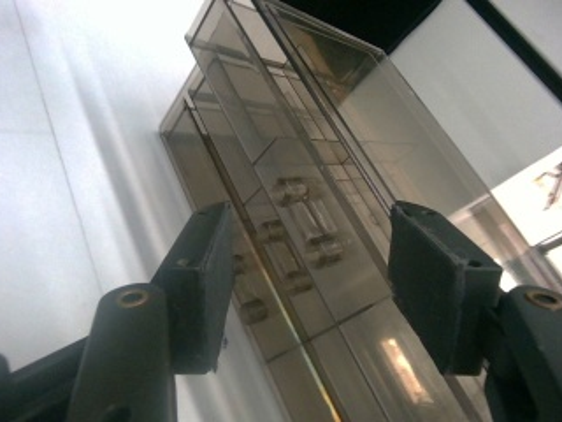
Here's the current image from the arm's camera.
<question>Is the spot at pixel column 490, row 20 nearer the camera than the box at pixel column 320, row 132, or is it the reverse? Tell me briefly.</question>
<answer>Closer: the box at pixel column 320, row 132</answer>
<question>Given the spot at pixel column 120, row 283 and the spot at pixel column 320, row 65, return the one farther from the camera. Answer in a sentence.</question>
<answer>That would be the spot at pixel column 320, row 65.</answer>
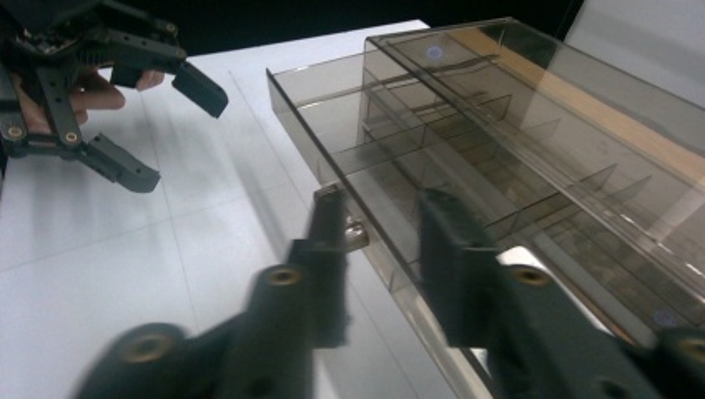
<question>Is the spot at pixel column 271, row 178 nearer the camera than the spot at pixel column 245, row 285, or is it the reverse? Tell me briefly.</question>
<answer>Closer: the spot at pixel column 245, row 285</answer>
<question>Given the spot at pixel column 55, row 364 and the spot at pixel column 616, row 72, return the one farther from the camera. Answer in a sentence.</question>
<answer>That would be the spot at pixel column 616, row 72.</answer>
